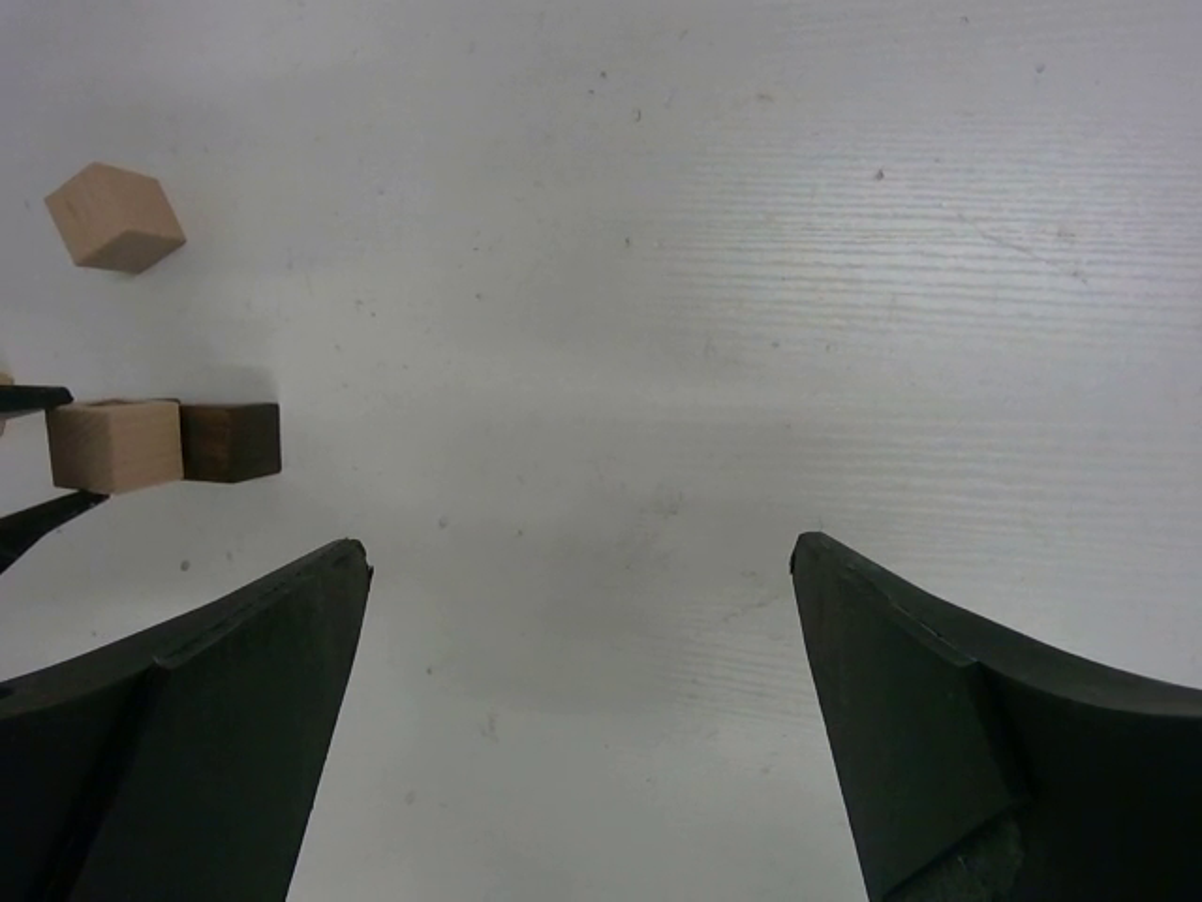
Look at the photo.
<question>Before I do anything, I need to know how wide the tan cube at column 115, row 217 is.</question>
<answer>Approximately 4.1 cm.</answer>
